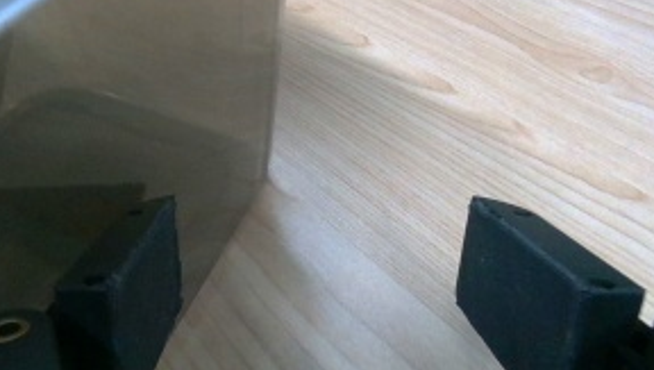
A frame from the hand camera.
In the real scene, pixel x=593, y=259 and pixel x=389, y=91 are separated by 6 inches, point to point.
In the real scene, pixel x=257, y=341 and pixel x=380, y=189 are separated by 3 inches, point to point.
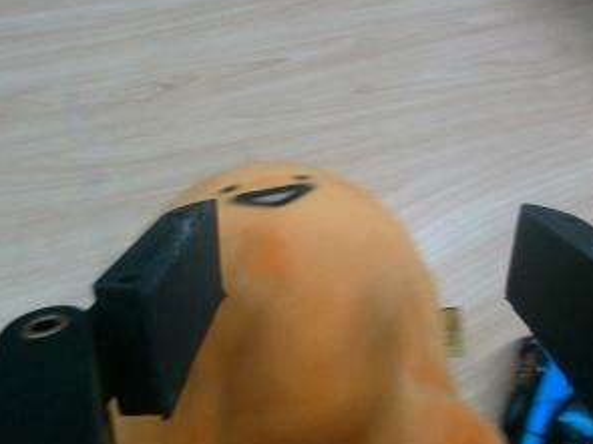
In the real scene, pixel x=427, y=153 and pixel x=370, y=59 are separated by 4 inches, point to point.
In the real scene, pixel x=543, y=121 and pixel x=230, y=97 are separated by 9 inches, point to point.
